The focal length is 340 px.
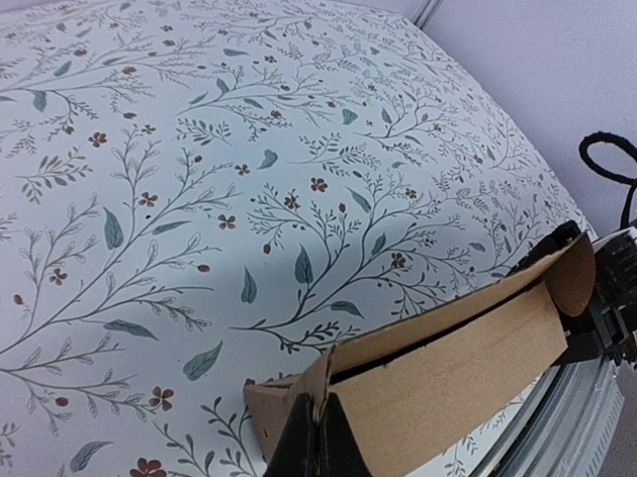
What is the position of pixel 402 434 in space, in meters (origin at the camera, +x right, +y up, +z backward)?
(0.033, -0.077, -0.118)

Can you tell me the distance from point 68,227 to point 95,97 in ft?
0.474

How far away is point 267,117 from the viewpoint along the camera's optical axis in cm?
32.6

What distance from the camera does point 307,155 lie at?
31.8 centimetres

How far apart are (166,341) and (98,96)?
239mm

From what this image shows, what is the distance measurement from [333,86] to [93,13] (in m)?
0.345

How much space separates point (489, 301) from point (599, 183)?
0.627 metres

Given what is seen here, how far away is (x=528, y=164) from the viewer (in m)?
0.528

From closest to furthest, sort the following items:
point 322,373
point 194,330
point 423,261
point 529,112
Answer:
point 322,373 → point 194,330 → point 423,261 → point 529,112

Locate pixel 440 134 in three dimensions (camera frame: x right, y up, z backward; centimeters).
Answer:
(16.7, 14.1, -43.8)

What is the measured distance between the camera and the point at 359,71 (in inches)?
17.65

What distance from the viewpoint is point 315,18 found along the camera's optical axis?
1.655ft

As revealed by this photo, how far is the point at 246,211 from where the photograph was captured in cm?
26.1

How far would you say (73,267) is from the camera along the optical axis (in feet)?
0.614

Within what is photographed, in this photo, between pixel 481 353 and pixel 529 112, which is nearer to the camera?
pixel 481 353

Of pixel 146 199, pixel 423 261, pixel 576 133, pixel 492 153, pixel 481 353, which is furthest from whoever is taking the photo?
pixel 576 133

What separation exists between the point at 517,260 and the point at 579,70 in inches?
18.89

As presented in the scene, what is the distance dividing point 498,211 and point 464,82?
356 millimetres

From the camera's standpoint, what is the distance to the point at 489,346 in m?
0.147

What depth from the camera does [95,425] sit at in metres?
0.148

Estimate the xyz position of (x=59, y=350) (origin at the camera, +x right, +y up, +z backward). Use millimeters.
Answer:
(-155, -68, -159)

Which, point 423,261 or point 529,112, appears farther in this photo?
point 529,112

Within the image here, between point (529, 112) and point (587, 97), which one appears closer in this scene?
point (587, 97)
